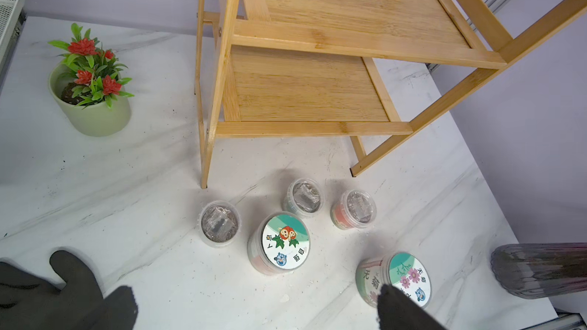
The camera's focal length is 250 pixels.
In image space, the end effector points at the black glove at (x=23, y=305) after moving down.
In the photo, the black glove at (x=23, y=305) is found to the left of the gripper.
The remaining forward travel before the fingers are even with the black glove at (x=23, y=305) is 14.2 centimetres.
